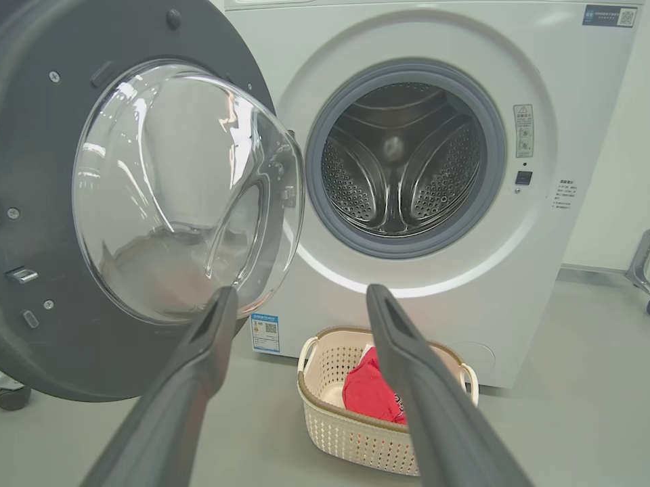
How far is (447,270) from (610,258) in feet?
2.98

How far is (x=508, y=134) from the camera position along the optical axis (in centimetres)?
53.3

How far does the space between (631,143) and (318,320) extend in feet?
3.62

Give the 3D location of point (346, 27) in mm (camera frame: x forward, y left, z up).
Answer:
(502, -31, 320)

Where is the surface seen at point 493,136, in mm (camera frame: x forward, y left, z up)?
(538, -261, 165)

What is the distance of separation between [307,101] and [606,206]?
1.08 meters

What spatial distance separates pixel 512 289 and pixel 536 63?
0.35 meters

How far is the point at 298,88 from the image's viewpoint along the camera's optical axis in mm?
554

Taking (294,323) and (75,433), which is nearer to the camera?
(75,433)

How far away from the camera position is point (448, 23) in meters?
0.48

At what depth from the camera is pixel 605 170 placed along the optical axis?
1.07m

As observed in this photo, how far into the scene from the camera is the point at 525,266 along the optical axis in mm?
573

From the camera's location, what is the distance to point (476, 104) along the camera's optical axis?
0.53m

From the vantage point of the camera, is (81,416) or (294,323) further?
(294,323)

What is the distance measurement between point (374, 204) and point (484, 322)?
295mm

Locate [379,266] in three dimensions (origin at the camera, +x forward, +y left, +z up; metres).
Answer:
(0.634, -0.102, -0.045)

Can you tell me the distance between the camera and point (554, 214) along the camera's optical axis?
0.54m

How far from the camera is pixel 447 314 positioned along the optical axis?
62.6cm

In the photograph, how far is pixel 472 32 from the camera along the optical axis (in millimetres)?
479

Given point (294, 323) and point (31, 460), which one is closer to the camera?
point (31, 460)

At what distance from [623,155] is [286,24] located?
1.11 meters
